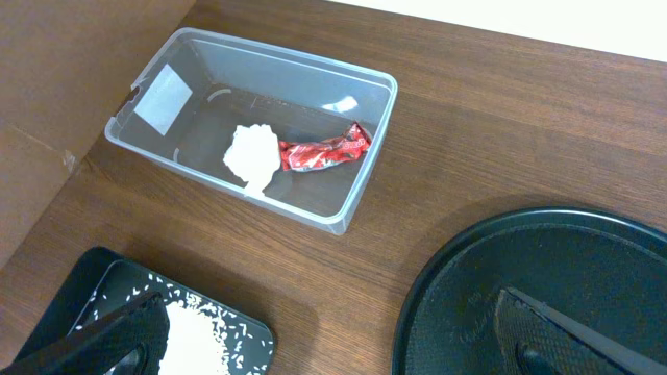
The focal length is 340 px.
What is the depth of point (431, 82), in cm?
48.8
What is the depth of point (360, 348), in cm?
36.5
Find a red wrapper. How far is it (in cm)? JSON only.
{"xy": [314, 155], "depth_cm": 43.2}
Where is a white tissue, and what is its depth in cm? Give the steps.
Position in the image: (251, 159)
Edge pixels: (243, 180), (267, 125)
Span in the image = √((267 − 243)² + (180 − 125)²) = 60 px
Actual span ≈ 8.0 cm
Depth = focal length × actual span ÷ span in the image = 340 × 8.0 ÷ 60 = 45.3 cm
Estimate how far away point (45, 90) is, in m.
0.44
